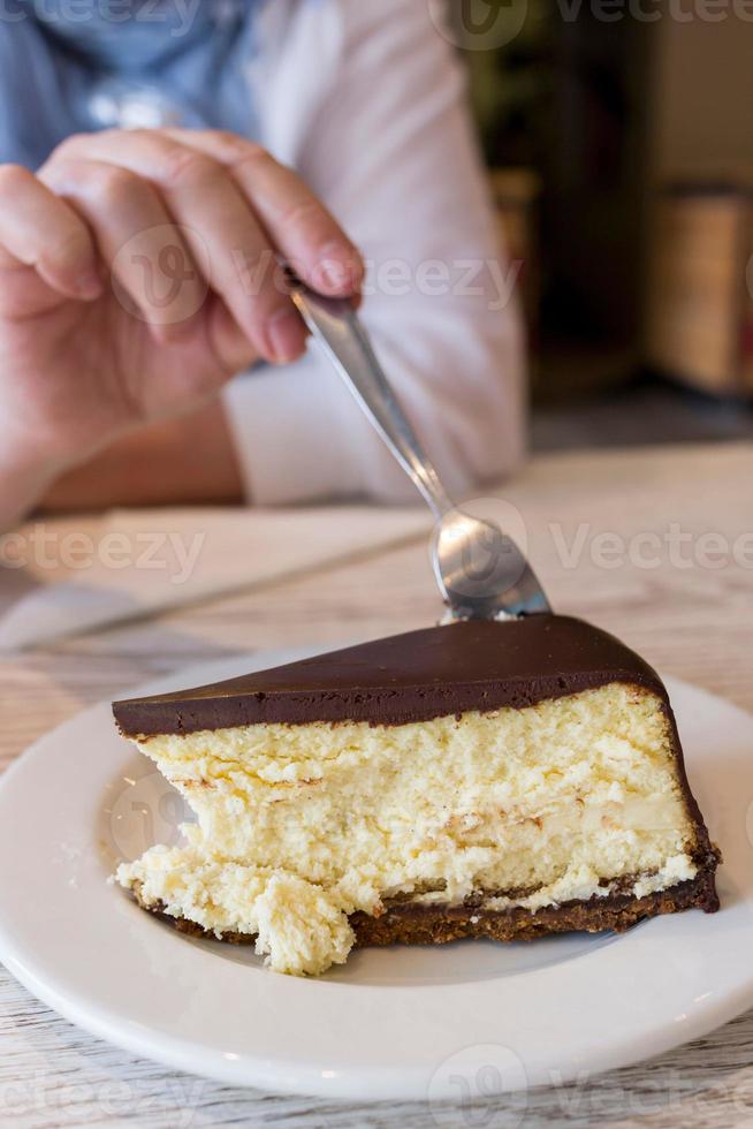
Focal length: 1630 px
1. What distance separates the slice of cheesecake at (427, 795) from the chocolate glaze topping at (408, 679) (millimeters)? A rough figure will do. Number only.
25
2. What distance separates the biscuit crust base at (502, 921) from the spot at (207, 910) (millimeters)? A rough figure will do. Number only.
58
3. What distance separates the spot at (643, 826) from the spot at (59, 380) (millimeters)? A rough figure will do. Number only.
231
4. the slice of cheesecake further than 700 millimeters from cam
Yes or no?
no
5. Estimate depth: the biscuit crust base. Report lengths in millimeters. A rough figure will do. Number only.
323
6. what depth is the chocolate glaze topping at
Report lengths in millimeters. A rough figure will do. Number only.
328
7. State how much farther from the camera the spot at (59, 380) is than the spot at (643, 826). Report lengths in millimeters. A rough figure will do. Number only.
144
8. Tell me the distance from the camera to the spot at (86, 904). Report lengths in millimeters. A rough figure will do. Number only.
312
